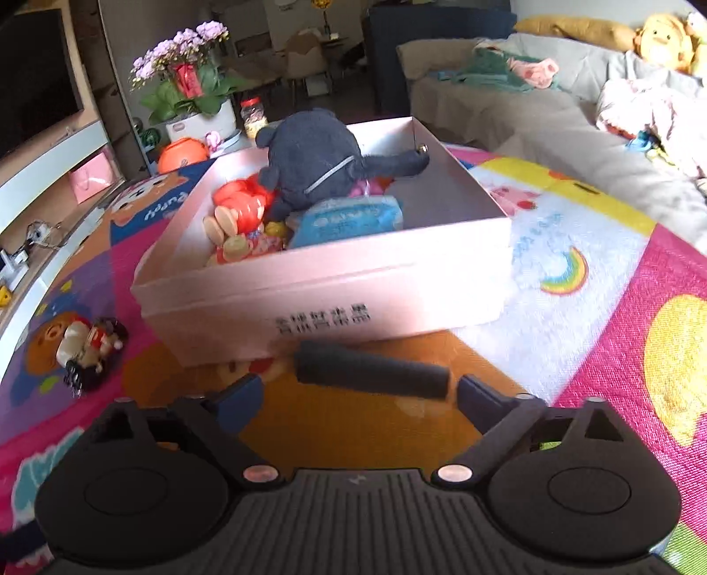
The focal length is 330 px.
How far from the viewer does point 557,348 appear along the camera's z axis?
0.161 m

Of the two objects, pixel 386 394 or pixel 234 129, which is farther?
pixel 234 129

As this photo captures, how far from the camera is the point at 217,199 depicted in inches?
9.52

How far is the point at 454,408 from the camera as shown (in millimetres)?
150

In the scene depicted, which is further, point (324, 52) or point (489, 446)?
point (324, 52)

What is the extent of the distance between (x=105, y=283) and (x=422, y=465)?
340mm

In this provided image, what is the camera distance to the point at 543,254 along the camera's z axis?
212mm

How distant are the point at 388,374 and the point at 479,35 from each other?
2.179 m

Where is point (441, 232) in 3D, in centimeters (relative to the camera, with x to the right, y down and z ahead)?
(3.7, -2.9, 13.9)

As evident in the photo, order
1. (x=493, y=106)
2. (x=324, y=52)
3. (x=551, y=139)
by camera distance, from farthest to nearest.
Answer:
1. (x=324, y=52)
2. (x=493, y=106)
3. (x=551, y=139)

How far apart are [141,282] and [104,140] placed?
250.4 cm

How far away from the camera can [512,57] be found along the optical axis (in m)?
1.107

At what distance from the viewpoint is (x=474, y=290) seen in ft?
0.538

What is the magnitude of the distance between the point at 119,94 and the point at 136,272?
277.4 centimetres

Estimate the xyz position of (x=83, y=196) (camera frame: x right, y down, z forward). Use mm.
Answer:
(-1933, -722, 1641)

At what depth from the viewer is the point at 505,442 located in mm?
66

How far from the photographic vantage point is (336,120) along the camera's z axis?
9.15 inches

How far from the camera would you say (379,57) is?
61.88 inches

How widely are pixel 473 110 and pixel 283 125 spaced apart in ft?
3.253

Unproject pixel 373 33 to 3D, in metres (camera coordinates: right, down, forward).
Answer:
(0.091, -1.543, 1.465)

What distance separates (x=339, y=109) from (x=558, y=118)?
2.509 metres

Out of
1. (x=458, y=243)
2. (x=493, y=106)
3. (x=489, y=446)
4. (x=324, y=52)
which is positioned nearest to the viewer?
(x=489, y=446)

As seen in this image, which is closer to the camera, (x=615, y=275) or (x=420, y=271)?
(x=420, y=271)
